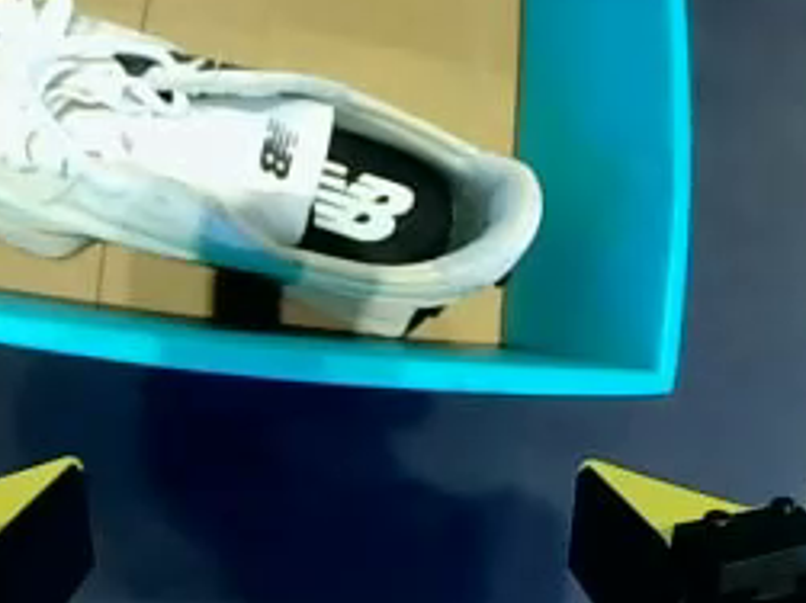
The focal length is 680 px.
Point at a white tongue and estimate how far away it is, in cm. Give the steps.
Pixel: (248, 152)
Edge pixels: (129, 123), (320, 178)
Span in pixels = sqrt((320 - 129)^2 + (178 - 123)^2) = 199 px
Actual span ≈ 7.2 cm
Distance = focal length * actual span / span in pixels = 680 * 7.2 / 199 = 24.6 cm
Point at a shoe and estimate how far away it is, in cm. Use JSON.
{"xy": [49, 126], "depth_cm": 22.8}
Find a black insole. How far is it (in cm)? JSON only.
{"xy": [386, 200], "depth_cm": 29.8}
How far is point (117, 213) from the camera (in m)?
0.23
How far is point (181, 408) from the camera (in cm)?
32.0
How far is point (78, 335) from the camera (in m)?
0.18
